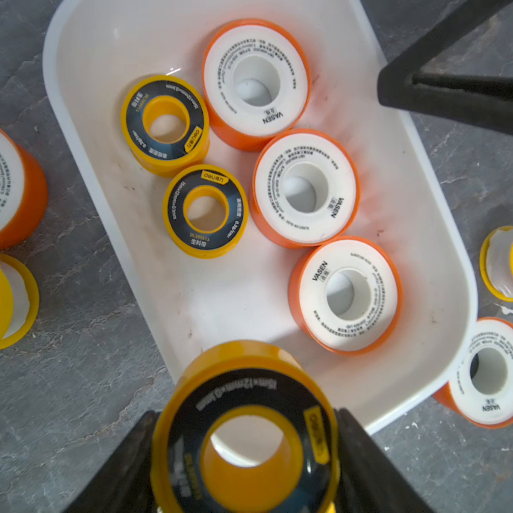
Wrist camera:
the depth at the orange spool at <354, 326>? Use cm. 18.5 cm
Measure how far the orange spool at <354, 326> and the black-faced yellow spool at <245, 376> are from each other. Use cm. 12.7 cm
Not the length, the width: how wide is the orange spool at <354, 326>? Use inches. 2.9 in
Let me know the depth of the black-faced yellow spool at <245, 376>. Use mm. 80 mm
